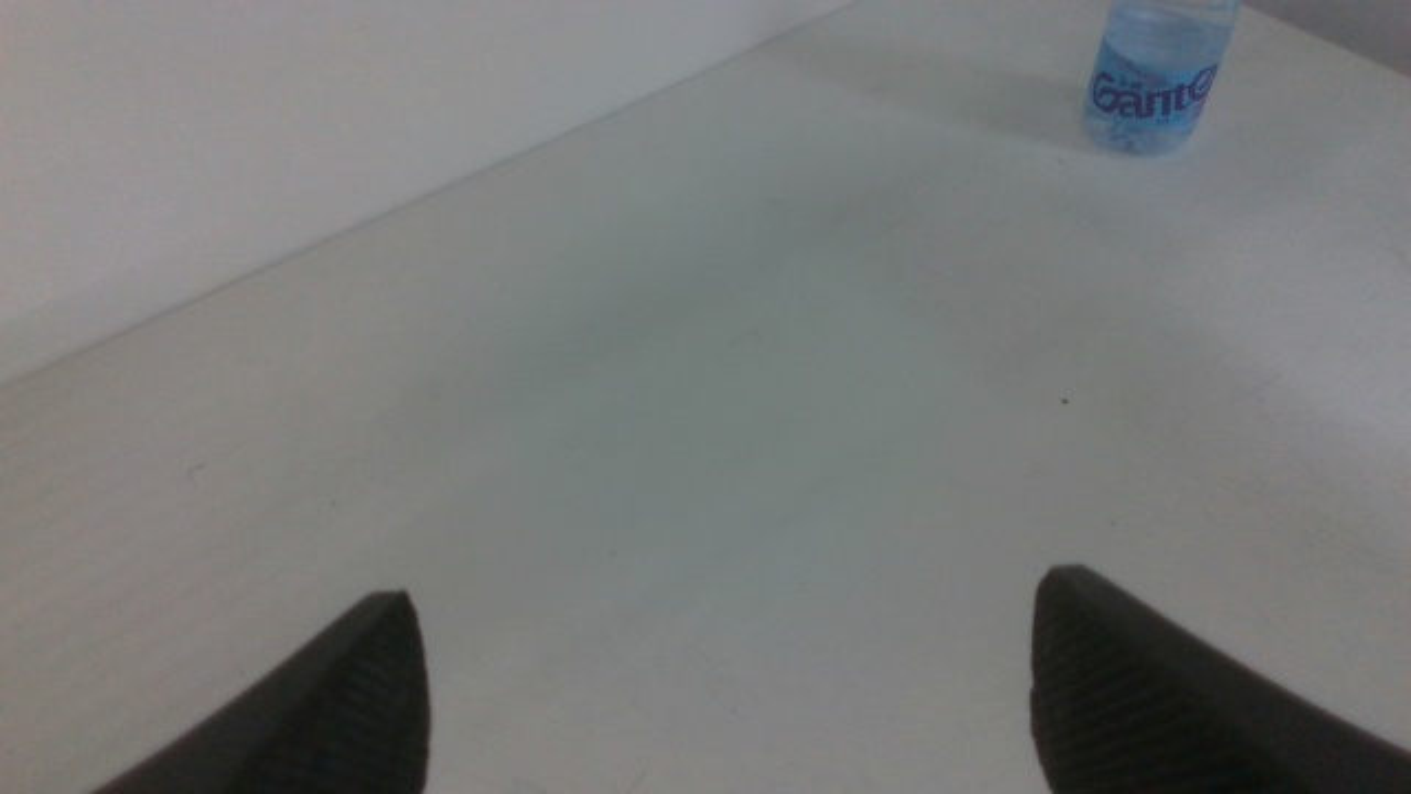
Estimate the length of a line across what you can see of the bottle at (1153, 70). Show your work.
Physical span ≈ 6.1 cm
Edges: (1095, 56), (1213, 85)
Span in pixels = √((1213 − 1095)² + (85 − 56)²) = 122 px
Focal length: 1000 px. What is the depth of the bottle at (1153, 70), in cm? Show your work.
Distance from the camera = focal length × physical span ÷ span in pixels = 1000 × 6.1 ÷ 122 = 50.0 cm
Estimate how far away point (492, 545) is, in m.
0.44
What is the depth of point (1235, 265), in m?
0.52
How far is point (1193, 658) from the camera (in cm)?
9.3
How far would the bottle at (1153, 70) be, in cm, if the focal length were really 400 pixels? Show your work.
Distance from the camera = focal length × physical span ÷ span in pixels = 400 × 6.1 ÷ 122 = 20.0 cm
